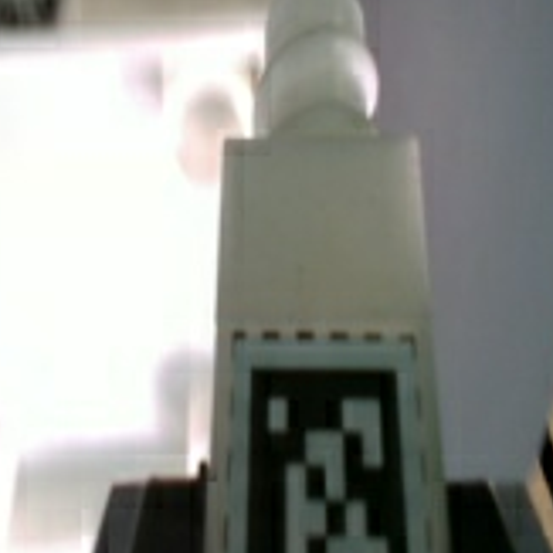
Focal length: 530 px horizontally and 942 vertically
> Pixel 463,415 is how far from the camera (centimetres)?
34.6
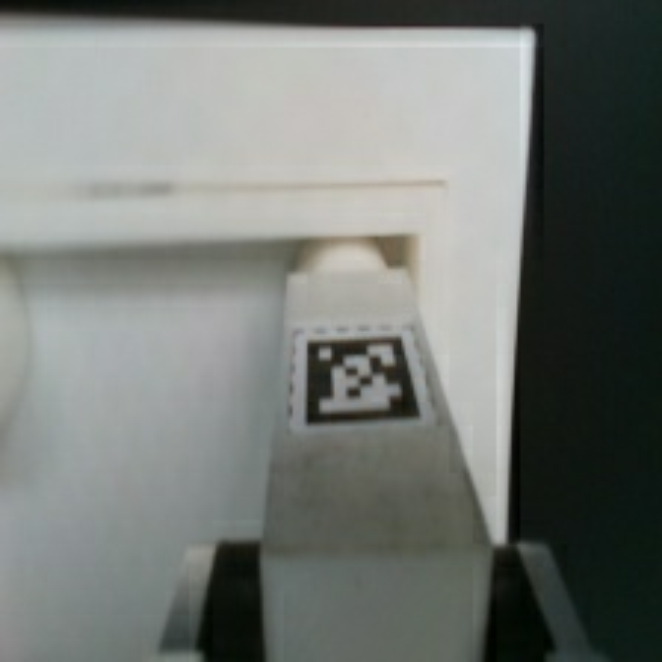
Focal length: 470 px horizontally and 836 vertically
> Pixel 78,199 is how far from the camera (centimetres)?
11.4
